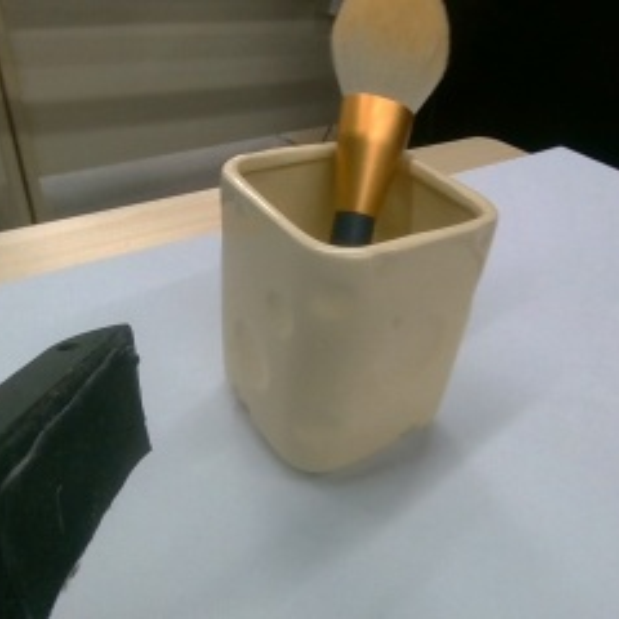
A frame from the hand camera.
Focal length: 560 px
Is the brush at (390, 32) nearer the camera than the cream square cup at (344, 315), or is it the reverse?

the cream square cup

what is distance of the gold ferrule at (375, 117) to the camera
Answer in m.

approximately 0.216 m

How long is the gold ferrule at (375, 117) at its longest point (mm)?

approximately 45 mm

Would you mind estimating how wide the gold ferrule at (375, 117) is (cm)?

approximately 2.3 cm

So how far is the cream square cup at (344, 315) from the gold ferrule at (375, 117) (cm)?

approximately 8.7 cm

